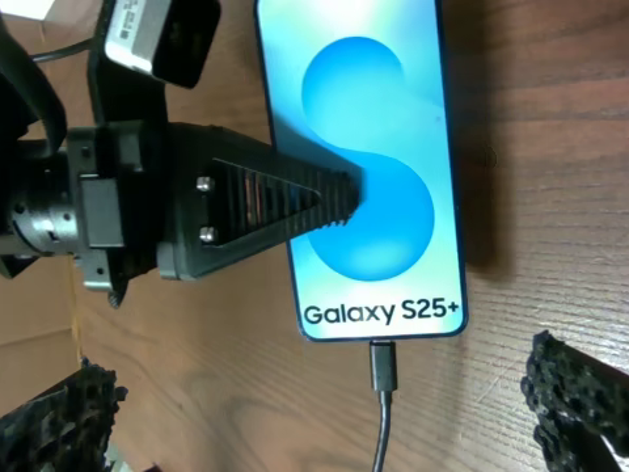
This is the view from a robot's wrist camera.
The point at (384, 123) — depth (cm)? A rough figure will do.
17 cm.

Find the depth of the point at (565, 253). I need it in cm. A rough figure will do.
The point at (565, 253) sits about 18 cm away.

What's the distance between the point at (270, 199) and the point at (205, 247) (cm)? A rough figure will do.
~3 cm

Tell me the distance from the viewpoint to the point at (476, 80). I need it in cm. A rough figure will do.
The depth is 20 cm.

